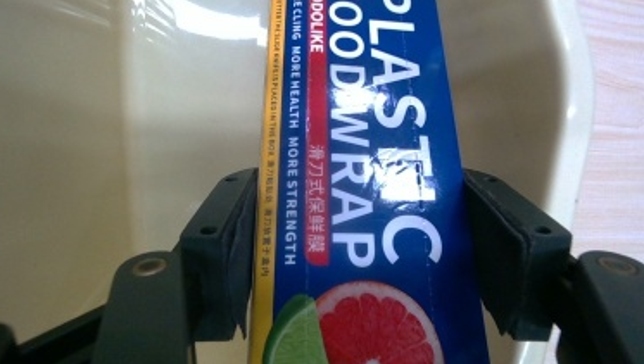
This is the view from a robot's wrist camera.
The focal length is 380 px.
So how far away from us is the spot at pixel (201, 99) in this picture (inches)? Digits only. 8.4
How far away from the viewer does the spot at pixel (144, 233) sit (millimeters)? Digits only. 225
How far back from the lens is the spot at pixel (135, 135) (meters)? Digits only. 0.210
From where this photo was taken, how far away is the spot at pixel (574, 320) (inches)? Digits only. 2.6
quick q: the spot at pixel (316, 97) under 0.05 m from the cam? no
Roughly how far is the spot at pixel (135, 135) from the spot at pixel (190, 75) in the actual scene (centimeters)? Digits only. 4.7
